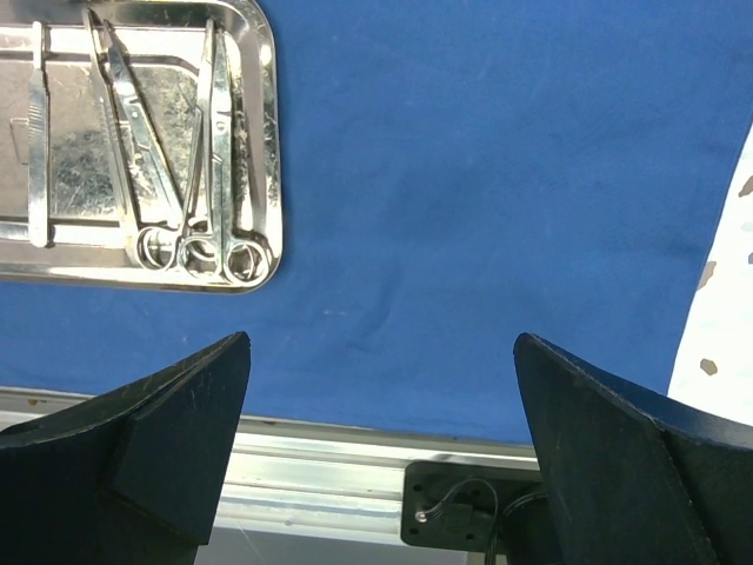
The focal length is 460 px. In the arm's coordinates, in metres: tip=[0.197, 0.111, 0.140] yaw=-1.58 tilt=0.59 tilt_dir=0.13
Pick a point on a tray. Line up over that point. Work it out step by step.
Tray: pixel (160, 34)
Where the gripper would land: (403, 257)
Error right in the picture ≈ -0.129 m
Error up in the picture ≈ 0.118 m
Picture right, in the arm's axes = (cos(yaw), sin(yaw)) = (cos(-1.58), sin(-1.58)) = (-0.009, -1.000)
Picture up, in the arm's axes = (-sin(yaw), cos(yaw)) = (1.000, -0.009)
Move = error right * picture right + error up * picture up = -0.129 * (-0.009, -1.000) + 0.118 * (1.000, -0.009) = (0.119, 0.128) m
Target = tip + move = (0.197, 0.111) + (0.119, 0.128) = (0.316, 0.239) m
Distance to move = sqrt(0.119^2 + 0.128^2) = 0.175 m
Lined up already (within 0.02 m)? 0.175 >= 0.02, so no
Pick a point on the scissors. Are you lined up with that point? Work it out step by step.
Scissors: pixel (239, 259)
Where the gripper would land: (403, 257)
Error right in the picture ≈ -0.097 m
Error up in the picture ≈ -0.003 m
Picture right, in the arm's axes = (cos(yaw), sin(yaw)) = (cos(-1.58), sin(-1.58)) = (-0.009, -1.000)
Picture up, in the arm's axes = (-sin(yaw), cos(yaw)) = (1.000, -0.009)
Move = error right * picture right + error up * picture up = -0.097 * (-0.009, -1.000) + (-0.003) * (1.000, -0.009) = (-0.002, 0.097) m
Target = tip + move = (0.197, 0.111) + (-0.002, 0.097) = (0.195, 0.208) m
Distance to move = sqrt((-0.002)^2 + 0.097^2) = 0.097 m
Lined up (within 0.02 m)? 0.097 >= 0.02, so no
